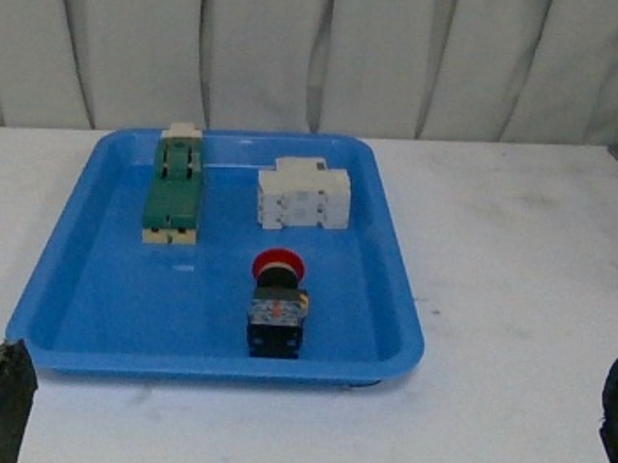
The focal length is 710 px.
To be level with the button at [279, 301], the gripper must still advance 29 centimeters.
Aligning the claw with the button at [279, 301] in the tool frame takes 2 centimeters right and 22 centimeters down.
